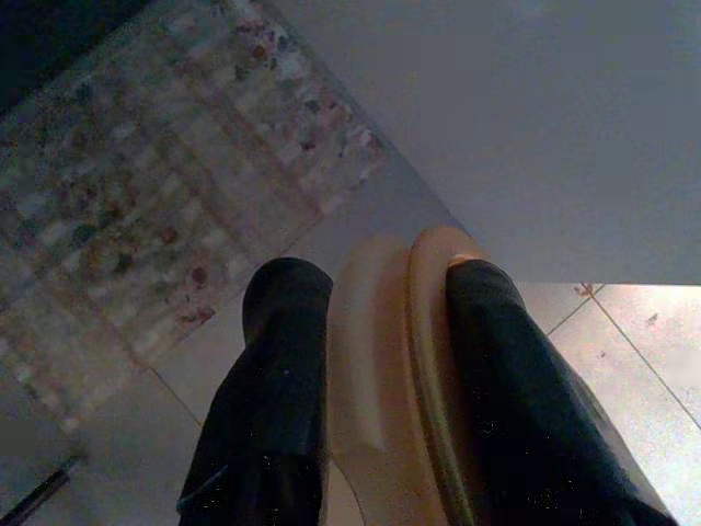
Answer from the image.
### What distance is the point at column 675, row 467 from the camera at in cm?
In this image, the depth of the point at column 675, row 467 is roughly 70.1cm.

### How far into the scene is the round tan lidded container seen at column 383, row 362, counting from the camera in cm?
Relative to the camera, the round tan lidded container seen at column 383, row 362 sits at a depth of 6.8cm.

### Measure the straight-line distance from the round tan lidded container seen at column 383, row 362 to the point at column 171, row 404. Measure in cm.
The actual distance between the round tan lidded container seen at column 383, row 362 and the point at column 171, row 404 is close to 70.3cm.

